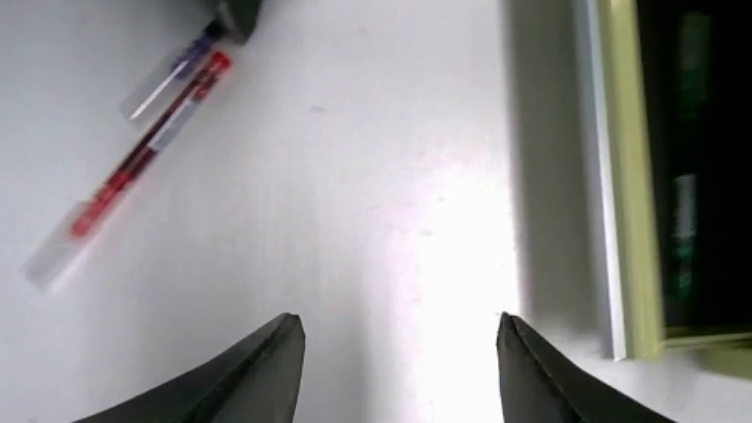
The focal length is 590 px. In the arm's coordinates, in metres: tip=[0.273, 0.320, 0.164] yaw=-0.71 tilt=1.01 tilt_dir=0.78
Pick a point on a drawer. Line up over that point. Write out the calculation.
Drawer: at (718, 248)
Where the gripper would land: (375, 331)
Error right in the picture ≈ 0.169 m
Error up in the picture ≈ 0.043 m
Picture right, in the arm's axes = (cos(yaw), sin(yaw)) = (cos(-0.71), sin(-0.71)) = (0.758, -0.652)
Picture up, in the arm's axes = (-sin(yaw), cos(yaw)) = (0.652, 0.758)
Move = error right × picture right + error up × picture up = 0.169 × (0.758, -0.652) + 0.043 × (0.652, 0.758) = (0.156, -0.078) m
Target = tip + move = (0.273, 0.320) + (0.156, -0.078) = (0.429, 0.242) m
Length of the move = √(0.156² + (-0.078)²) = 0.174 m
Lined up already (within 0.02 m)? 0.174 ≥ 0.02, so no
